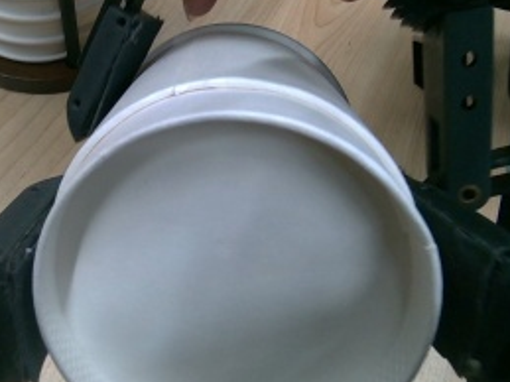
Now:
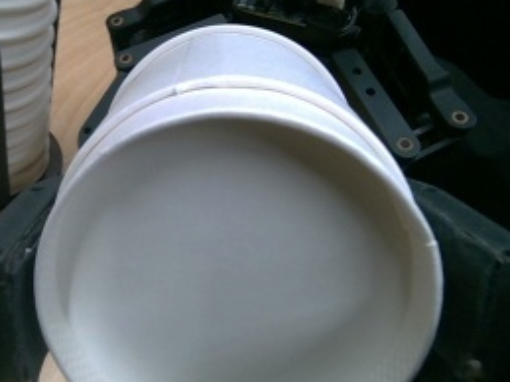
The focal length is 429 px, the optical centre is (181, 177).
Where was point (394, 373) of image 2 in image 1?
moved
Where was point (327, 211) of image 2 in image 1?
moved
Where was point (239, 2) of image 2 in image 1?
out of view
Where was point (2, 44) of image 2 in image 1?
out of view
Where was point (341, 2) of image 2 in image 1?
out of view
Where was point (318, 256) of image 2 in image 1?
moved
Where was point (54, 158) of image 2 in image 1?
hidden
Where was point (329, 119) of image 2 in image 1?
on the gripper
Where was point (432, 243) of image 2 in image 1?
on the gripper
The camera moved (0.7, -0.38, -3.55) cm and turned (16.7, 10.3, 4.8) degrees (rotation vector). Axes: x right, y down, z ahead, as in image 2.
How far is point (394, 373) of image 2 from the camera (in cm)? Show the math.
Same point in image 1: it moved, so can't triangulate
Depth by eye ≈ 7.0 cm
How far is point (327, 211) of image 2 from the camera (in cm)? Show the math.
Same point in image 1: it moved, so can't triangulate
Depth by eye ≈ 6.6 cm
